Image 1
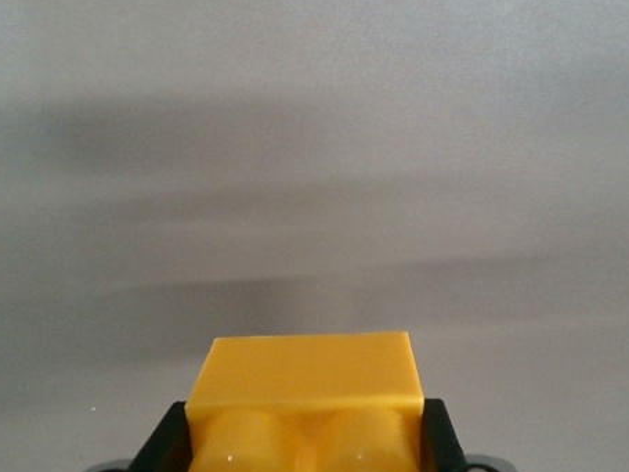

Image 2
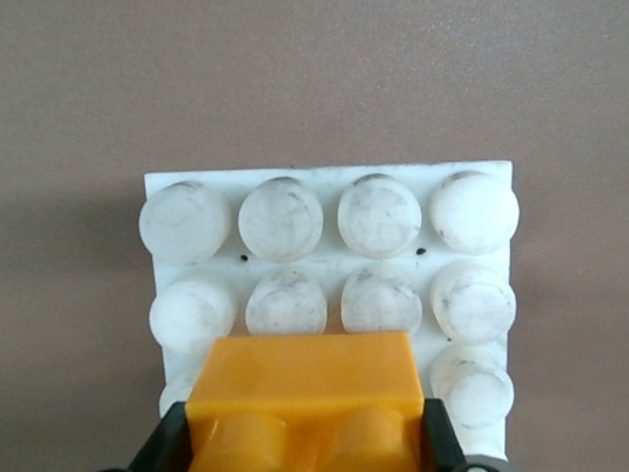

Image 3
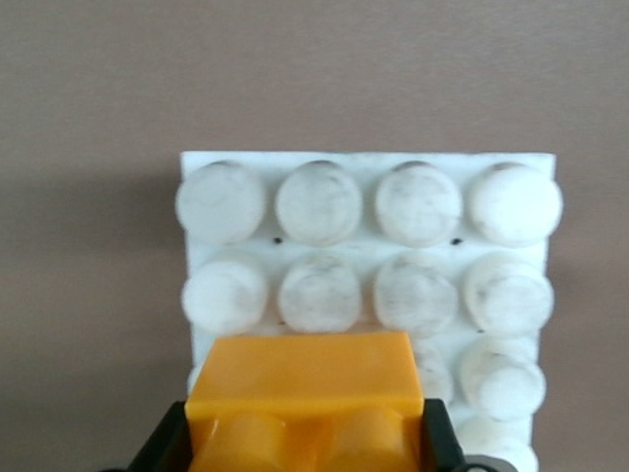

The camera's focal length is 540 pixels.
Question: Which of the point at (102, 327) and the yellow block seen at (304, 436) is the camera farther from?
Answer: The point at (102, 327)

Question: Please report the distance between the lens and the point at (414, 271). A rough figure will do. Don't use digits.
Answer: Seventeen centimetres

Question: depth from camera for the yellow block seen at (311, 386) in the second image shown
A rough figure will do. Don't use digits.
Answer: Fifteen centimetres

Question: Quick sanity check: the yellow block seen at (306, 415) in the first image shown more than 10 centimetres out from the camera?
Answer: Yes

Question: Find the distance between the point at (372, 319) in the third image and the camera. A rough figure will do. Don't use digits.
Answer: Nineteen centimetres

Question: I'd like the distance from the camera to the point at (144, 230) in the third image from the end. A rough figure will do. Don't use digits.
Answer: Twenty-five centimetres

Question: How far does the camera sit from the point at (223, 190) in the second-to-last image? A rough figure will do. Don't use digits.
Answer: Nineteen centimetres

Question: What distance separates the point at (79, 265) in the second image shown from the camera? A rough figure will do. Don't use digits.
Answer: Twenty centimetres

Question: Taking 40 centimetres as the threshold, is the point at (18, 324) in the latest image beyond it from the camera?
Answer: No

